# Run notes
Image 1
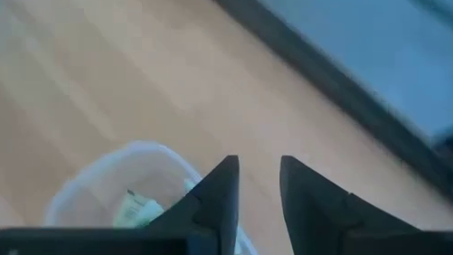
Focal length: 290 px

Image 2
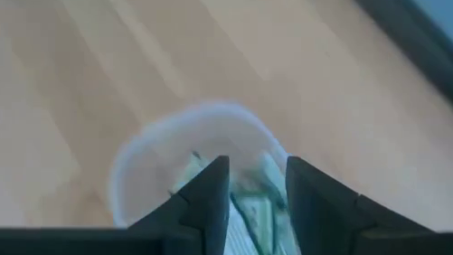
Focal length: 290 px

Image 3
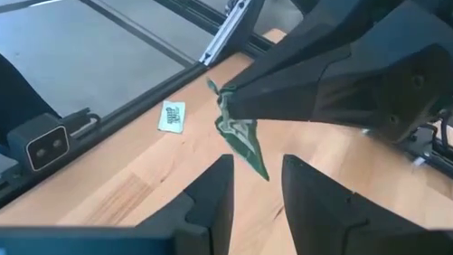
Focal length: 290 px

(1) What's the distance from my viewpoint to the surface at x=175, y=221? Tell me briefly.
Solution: 62 millimeters from the camera.
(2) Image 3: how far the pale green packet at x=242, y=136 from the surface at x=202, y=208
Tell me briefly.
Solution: 58 millimeters or so.
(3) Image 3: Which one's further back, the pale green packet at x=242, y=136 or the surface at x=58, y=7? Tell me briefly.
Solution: The surface at x=58, y=7 is further.
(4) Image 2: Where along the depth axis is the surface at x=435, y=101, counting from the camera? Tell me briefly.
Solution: 211 millimeters from the camera.
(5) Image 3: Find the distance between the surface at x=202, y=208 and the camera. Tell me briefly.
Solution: 68 millimeters from the camera.
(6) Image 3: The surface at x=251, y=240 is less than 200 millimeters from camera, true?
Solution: nope
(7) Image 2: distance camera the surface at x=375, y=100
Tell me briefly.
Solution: Somewhere near 212 millimeters.
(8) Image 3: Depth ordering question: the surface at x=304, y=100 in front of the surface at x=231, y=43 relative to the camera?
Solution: yep
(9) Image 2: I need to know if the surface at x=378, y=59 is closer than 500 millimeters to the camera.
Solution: yep
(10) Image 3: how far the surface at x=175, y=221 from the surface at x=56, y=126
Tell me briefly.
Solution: Just about 290 millimeters.
